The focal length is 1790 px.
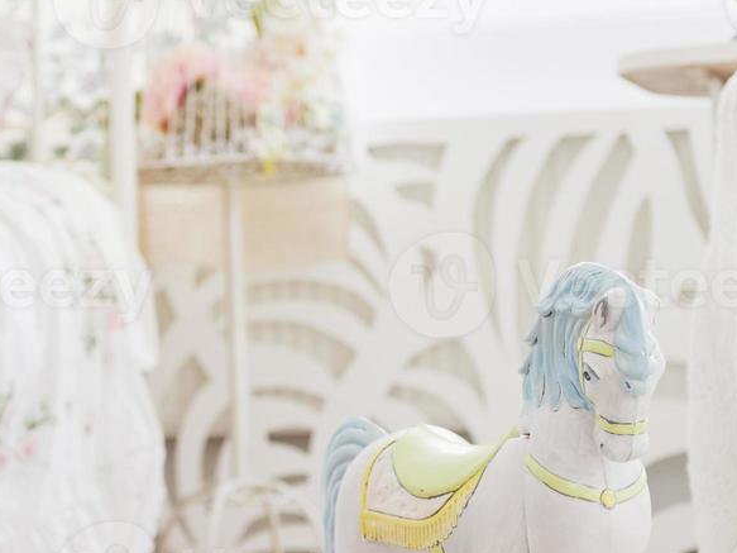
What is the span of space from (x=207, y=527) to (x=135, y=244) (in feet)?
1.46

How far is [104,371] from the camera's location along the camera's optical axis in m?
2.50

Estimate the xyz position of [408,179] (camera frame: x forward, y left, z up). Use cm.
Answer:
(298, -7, 16)

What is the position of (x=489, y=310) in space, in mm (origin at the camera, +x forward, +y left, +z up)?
(2935, -195, -56)

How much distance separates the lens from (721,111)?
76.0 inches

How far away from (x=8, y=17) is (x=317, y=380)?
2.56ft

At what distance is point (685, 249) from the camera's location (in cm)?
291

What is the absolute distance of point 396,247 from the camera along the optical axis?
296cm

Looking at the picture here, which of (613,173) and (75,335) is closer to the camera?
(75,335)

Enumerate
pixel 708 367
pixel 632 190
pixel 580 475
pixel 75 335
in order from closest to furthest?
pixel 580 475 < pixel 708 367 < pixel 75 335 < pixel 632 190

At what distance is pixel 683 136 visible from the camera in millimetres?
2928

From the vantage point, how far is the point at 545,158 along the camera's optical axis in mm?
2955

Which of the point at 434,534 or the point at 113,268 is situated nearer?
the point at 434,534

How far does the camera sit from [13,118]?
305 centimetres

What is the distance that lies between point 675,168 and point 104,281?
985mm

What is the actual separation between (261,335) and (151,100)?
49cm

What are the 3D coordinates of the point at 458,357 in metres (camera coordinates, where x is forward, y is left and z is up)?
(2.94, -0.14, -0.13)

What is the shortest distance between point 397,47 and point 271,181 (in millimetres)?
412

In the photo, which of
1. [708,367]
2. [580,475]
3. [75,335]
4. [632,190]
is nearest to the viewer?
[580,475]

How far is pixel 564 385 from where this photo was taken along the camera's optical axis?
49.5 inches

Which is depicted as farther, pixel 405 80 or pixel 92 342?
pixel 405 80

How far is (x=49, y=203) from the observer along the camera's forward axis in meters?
2.42

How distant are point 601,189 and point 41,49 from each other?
966 mm
